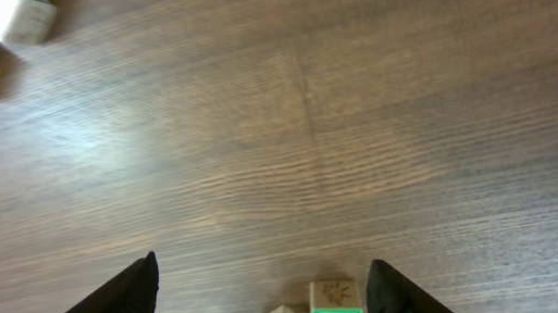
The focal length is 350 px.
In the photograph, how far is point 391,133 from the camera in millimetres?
214

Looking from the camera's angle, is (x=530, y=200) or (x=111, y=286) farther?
(x=530, y=200)

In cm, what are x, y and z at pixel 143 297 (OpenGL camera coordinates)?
(-3.3, -3.4, -8.4)

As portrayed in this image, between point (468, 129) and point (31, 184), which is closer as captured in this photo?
point (468, 129)

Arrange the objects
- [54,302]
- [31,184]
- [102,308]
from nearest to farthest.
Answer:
1. [102,308]
2. [31,184]
3. [54,302]

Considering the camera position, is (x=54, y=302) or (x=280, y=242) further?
(x=54, y=302)

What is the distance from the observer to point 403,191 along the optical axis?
0.222m

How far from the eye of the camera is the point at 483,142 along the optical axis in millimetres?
212

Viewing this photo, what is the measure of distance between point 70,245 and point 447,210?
25.9 cm

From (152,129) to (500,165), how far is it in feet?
0.704

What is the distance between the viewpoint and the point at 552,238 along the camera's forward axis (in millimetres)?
221

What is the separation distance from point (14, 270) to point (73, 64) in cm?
16.5

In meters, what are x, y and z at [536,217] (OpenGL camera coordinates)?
(0.155, -0.037, -0.219)

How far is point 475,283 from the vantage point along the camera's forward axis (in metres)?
0.231

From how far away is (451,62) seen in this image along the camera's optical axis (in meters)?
0.203

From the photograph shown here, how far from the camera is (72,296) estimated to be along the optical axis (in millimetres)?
259

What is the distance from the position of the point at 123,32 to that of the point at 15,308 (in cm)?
23.0

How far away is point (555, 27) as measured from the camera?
0.642ft

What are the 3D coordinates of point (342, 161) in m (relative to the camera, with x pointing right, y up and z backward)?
(0.039, -0.003, -0.220)

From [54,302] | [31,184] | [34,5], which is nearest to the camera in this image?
[34,5]

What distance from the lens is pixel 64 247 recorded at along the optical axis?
25.0 cm

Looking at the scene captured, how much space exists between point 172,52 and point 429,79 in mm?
154

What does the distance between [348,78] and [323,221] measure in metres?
0.091
